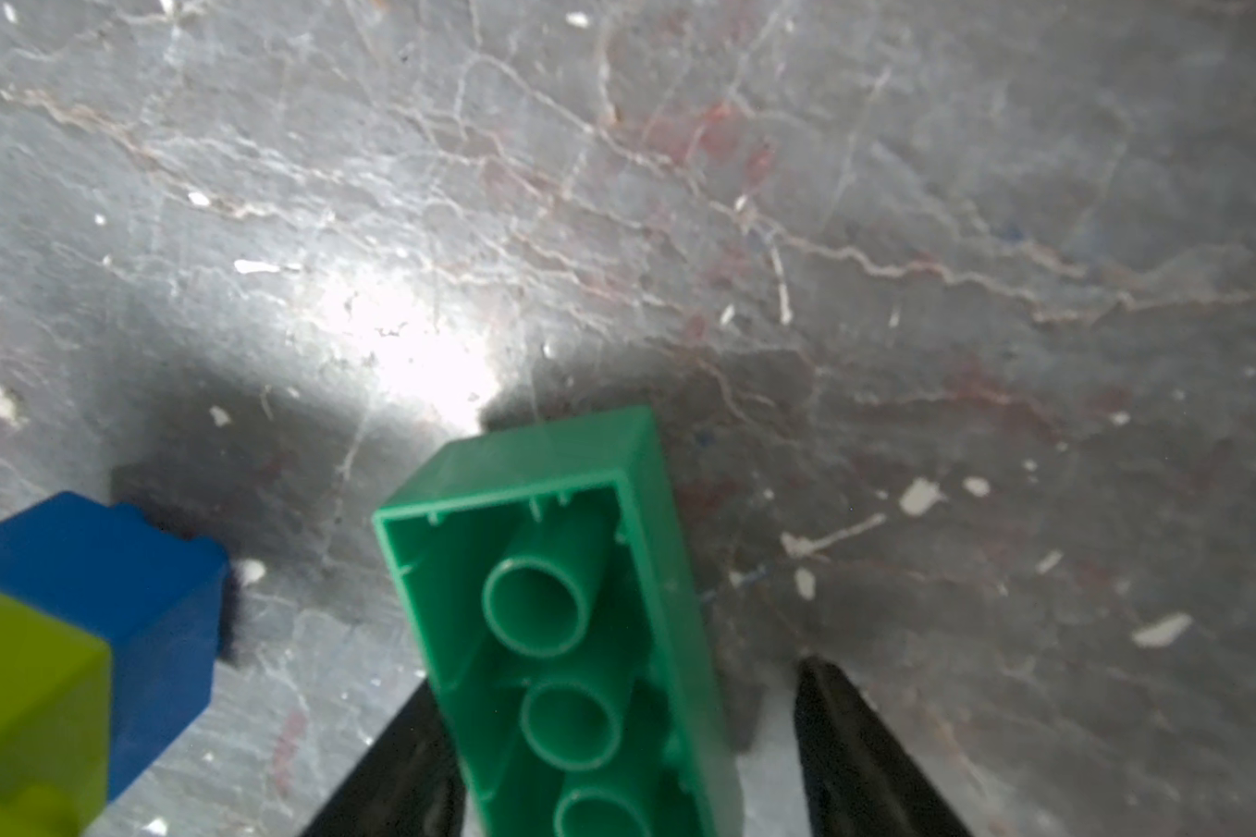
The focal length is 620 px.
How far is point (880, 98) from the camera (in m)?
0.076
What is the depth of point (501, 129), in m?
0.084
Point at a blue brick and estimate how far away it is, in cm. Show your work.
Pixel: (76, 555)
Edges: (40, 504), (197, 715)
Size in the image = √((197 − 40)² + (715 − 504)²) = 263 px
True size ≈ 4.2 cm
Distance = focal length × true size / size in the image = 620 × 4.2 / 263 = 9.9 cm
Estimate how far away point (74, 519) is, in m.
0.104
